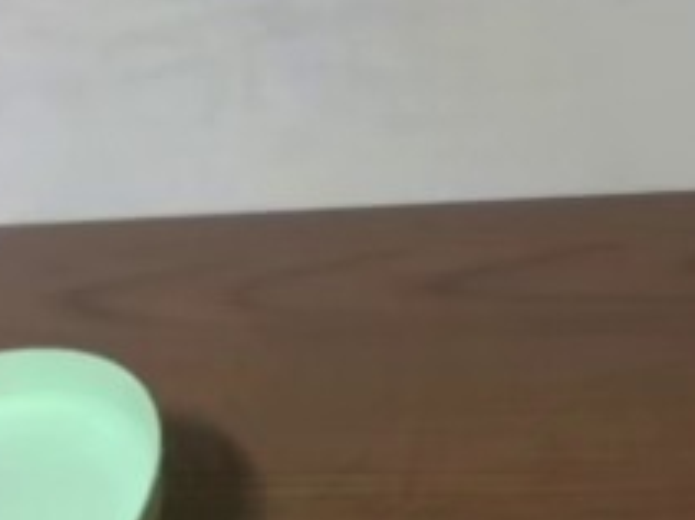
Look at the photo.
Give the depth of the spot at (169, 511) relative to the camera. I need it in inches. Approx. 16.4 in.
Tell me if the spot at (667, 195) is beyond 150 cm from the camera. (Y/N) N.
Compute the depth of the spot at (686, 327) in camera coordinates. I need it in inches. Approx. 18.4 in.
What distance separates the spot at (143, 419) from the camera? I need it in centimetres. Approx. 38.4 cm.
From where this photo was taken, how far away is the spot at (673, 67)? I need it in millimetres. Approx. 571 mm.
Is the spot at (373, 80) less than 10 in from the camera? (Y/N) N.
